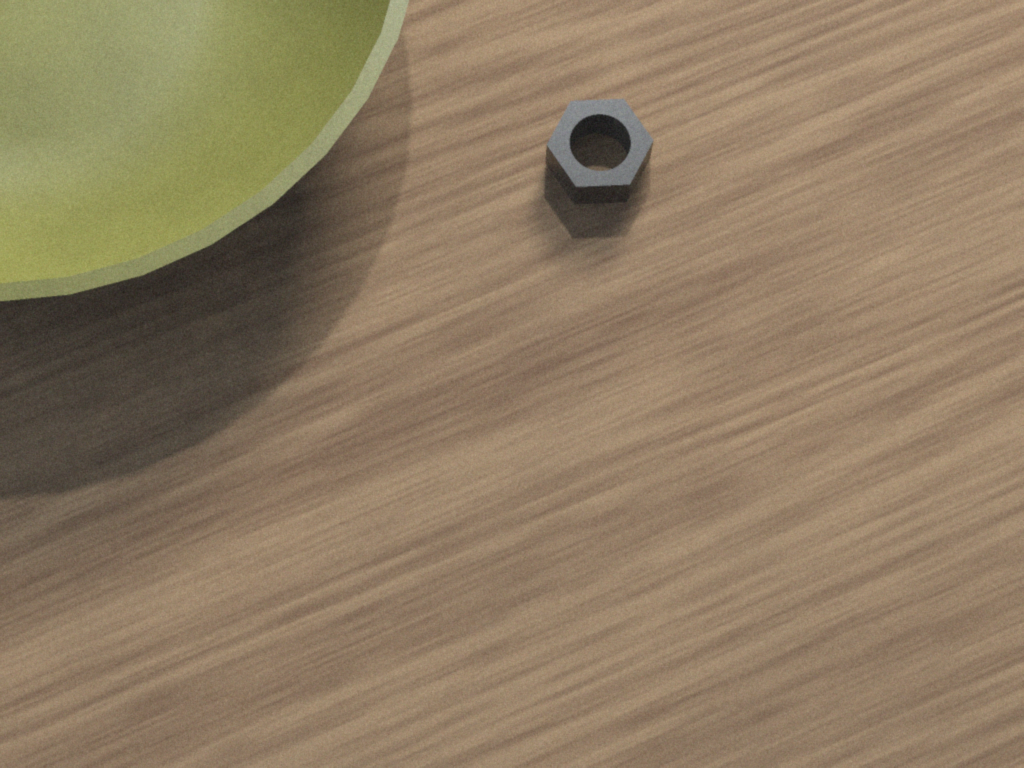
How far are the spot at pixel [110, 294] and the spot at pixel [85, 689] from each other?
A: 68 mm
B: 16 mm
C: 141 mm
D: 33 mm
A

From this vantage point, how far off is the nut near [612, 125]?
A: 84 mm
B: 397 mm
C: 39 mm
D: 182 mm
B

the depth at the spot at pixel [99, 144]?
A: 198 mm
B: 395 mm
B

Estimate the camera's range to the spot at pixel [61, 458].
A: 383 mm
B: 220 mm
A

